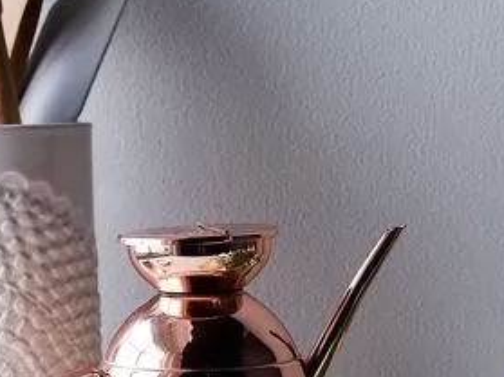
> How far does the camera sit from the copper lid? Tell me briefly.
I'd say 1.132 m.
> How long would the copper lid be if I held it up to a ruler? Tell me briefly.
0.062 m end to end.
